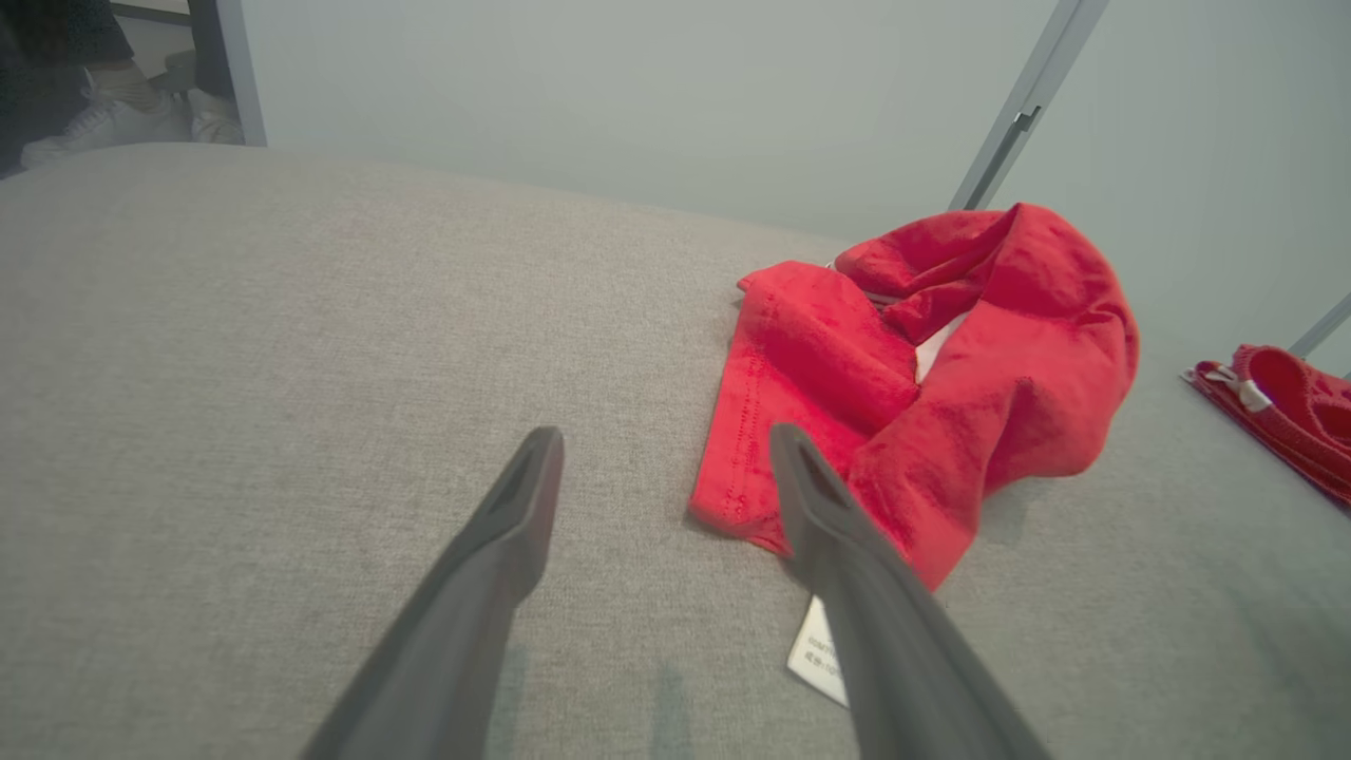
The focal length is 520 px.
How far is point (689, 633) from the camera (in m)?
0.160
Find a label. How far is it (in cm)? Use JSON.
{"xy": [816, 656], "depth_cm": 16.4}
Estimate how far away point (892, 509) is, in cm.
18.2
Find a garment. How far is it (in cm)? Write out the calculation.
Location: (950, 371)
Endpoints: (731, 341), (1109, 427)
Apparent size = √((1109 − 731)² + (427 − 341)²) = 388 px
Actual size ≈ 15.7 cm
Distance = focal length × actual size / apparent size = 520 × 15.7 / 388 = 21.0 cm
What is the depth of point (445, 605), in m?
0.067
